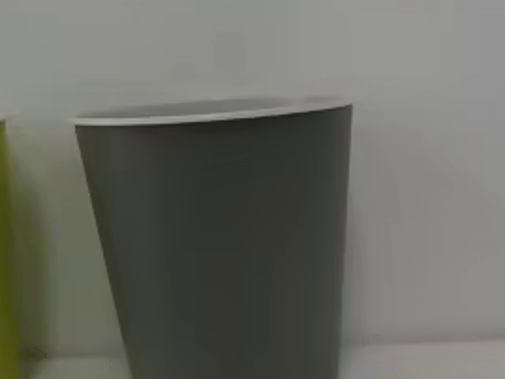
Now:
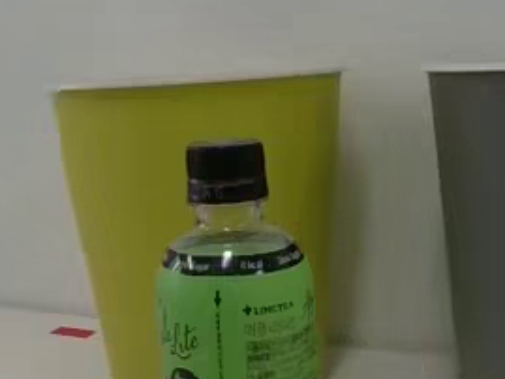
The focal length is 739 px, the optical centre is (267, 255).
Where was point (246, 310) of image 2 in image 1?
out of view
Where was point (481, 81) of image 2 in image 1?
[106, 134]
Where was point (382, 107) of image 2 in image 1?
[48, 148]
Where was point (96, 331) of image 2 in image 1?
out of view
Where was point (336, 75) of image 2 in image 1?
[1, 125]
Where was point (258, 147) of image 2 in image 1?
out of view
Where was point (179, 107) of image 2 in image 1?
out of view
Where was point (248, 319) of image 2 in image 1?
out of view
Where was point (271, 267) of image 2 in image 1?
out of view
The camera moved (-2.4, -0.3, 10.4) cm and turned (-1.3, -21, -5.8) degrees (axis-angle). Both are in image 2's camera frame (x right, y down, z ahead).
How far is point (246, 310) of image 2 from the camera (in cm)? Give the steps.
Match in image 1: out of view, so can't triangulate
Depth ≈ 26.8 cm
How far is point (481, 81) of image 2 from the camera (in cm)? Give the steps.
Match in image 1: (106, 134)
Lens distortion: small
Without the rotation = (106, 134) rotated by (1.3, 21, 5.8) degrees = (394, 116)
Parallax in x = 394 - 481 = -87 px
Pixels from centre = 394 - 267 = 127 px
Depth = (focal length * move right - pixels from centre * move ahead) / parallax = (739 * (-2.4) - 127 * 10.4) / (-87) = (-1773.6 - 1320.8) / (-87) = -3094.4 / (-87) = 35.6 cm
